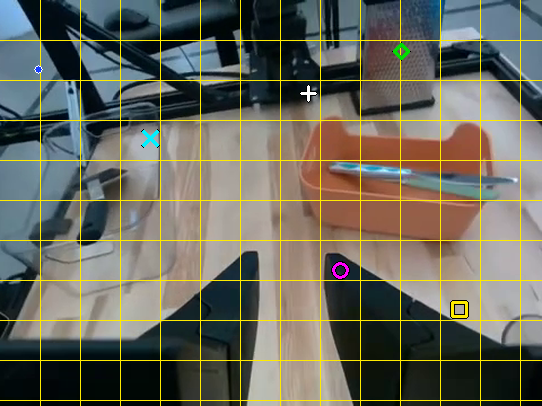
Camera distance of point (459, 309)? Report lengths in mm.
376
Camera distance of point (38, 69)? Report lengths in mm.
2985
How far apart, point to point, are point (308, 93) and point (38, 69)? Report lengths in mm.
3198
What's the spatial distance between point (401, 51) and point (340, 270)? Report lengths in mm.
559
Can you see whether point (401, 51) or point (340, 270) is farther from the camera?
point (401, 51)
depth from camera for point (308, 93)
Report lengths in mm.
668
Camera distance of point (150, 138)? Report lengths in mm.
667
